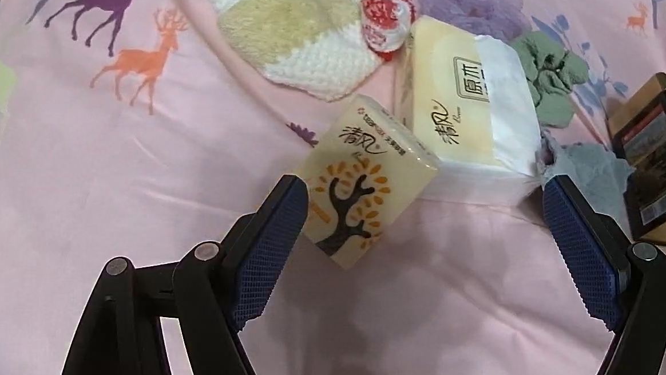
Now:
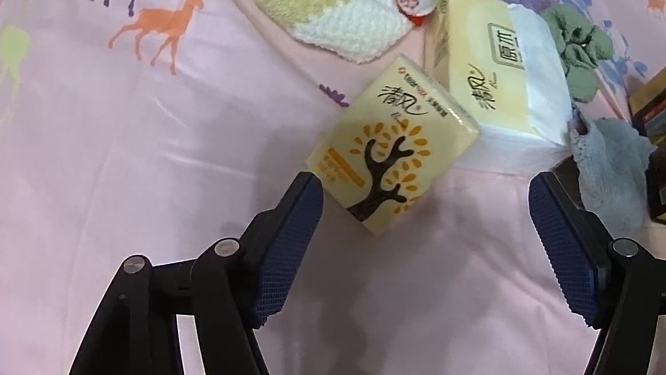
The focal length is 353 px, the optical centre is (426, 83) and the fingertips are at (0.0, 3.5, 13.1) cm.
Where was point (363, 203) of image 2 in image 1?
[330, 238]
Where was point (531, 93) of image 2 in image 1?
[496, 126]
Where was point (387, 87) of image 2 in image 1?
[347, 127]
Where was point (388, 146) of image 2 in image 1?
[350, 184]
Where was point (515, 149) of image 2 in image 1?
[481, 181]
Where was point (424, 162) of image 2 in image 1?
[385, 199]
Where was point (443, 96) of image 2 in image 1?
[401, 135]
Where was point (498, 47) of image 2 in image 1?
[463, 81]
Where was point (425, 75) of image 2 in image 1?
[386, 114]
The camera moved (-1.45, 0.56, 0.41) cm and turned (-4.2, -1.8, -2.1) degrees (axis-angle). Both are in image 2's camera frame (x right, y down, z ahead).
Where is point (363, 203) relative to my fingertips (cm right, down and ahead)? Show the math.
Same point in image 1: (330, 238)
Lens distortion: too large to triangulate
Depth by eye ≈ 15.7 cm
Right of the camera ≈ -2.9 cm
Down from the camera ≈ 5.6 cm
From the fingertips = (right, down, depth) − fingertips = (-2.9, 5.6, 15.7) − (0.0, 3.5, 13.1) = (-2.9, 2.1, 2.6) cm
Is that point where the fingertips would close? no
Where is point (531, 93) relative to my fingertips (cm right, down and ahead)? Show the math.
Same point in image 1: (496, 126)
Lens distortion: too large to triangulate
Depth by eye ≈ 20.0 cm
Right of the camera ≈ 6.2 cm
Down from the camera ≈ 0.6 cm
From the fingertips = (right, down, depth) − fingertips = (6.2, 0.6, 20.0) − (0.0, 3.5, 13.1) = (6.2, -2.9, 6.9) cm
Is that point where the fingertips would close? no
